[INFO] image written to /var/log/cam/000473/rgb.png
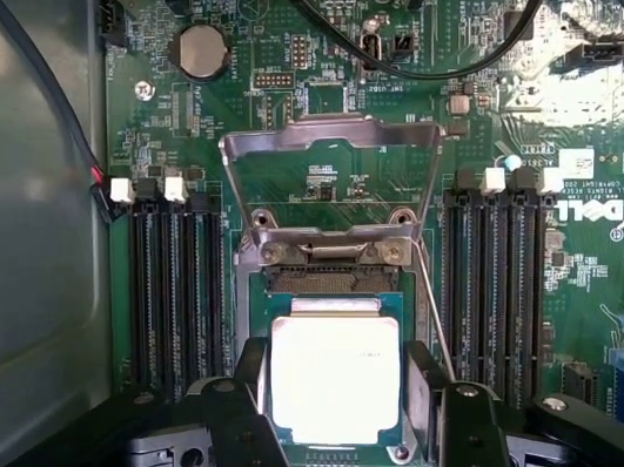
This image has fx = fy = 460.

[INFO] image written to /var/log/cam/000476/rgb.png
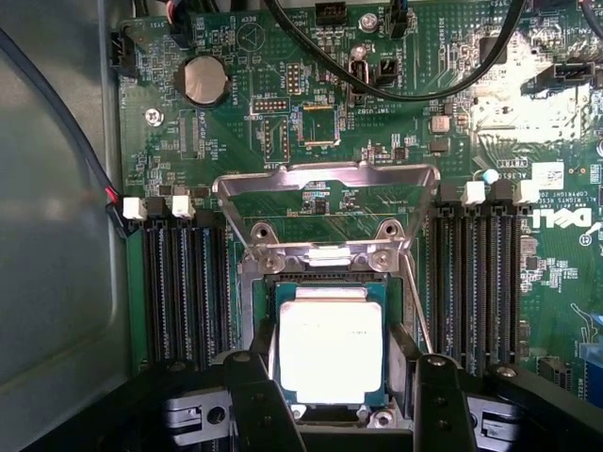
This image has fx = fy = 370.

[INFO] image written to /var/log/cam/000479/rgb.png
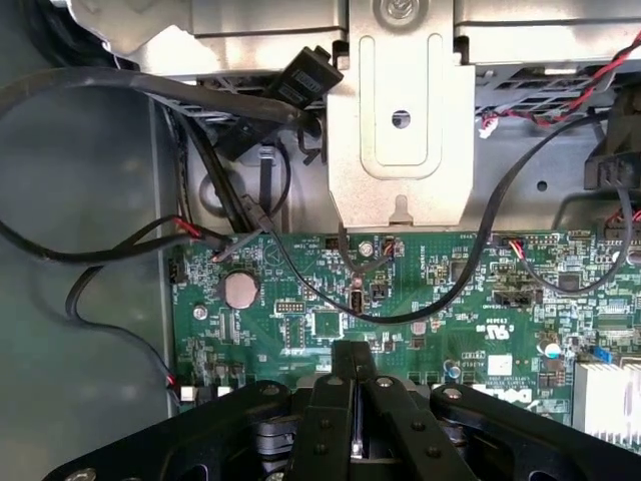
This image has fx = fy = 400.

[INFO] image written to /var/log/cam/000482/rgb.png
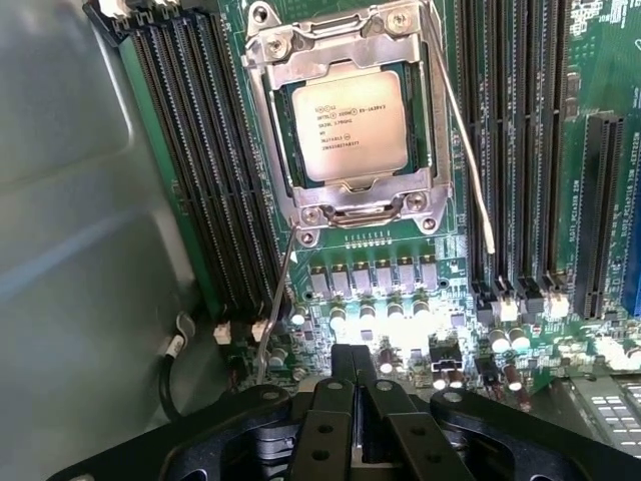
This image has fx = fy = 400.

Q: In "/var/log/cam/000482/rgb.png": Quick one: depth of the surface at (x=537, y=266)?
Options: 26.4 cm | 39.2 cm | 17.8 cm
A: 17.8 cm
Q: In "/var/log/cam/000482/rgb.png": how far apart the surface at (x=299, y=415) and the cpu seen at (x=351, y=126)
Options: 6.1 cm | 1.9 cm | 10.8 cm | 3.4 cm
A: 10.8 cm
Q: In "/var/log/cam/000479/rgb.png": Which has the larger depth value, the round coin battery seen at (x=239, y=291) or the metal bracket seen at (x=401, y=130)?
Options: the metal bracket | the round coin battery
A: the round coin battery
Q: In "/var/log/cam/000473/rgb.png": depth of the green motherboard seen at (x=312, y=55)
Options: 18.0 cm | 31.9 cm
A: 18.0 cm
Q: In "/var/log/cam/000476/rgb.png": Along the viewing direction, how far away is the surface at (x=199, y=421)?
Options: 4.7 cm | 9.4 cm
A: 9.4 cm
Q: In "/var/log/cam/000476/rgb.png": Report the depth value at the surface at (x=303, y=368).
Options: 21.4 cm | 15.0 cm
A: 15.0 cm
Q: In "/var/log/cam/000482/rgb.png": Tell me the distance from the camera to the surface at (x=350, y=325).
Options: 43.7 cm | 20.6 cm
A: 20.6 cm
